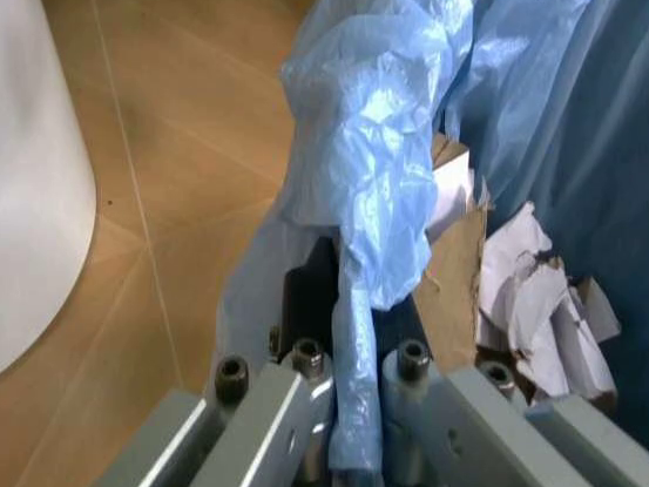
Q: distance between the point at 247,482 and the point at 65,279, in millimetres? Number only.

419

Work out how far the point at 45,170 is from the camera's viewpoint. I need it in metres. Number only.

0.305

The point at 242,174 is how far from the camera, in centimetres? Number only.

53.2

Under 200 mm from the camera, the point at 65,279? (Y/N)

N

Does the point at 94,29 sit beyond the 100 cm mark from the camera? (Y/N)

N

